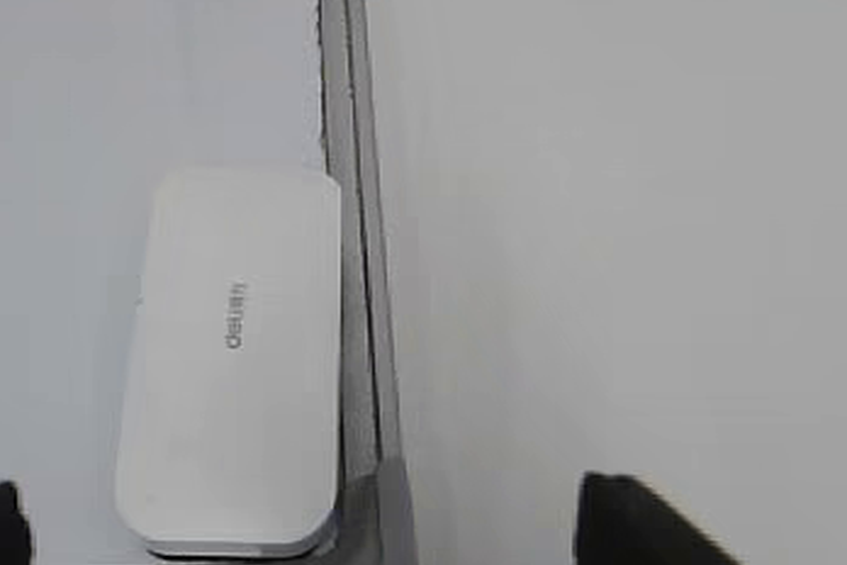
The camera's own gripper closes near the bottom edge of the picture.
remaining stroke from the jaw tips to the eraser at x=230, y=364 = 0.217 m.
the eraser at x=230, y=364 left or right of hand = Left.
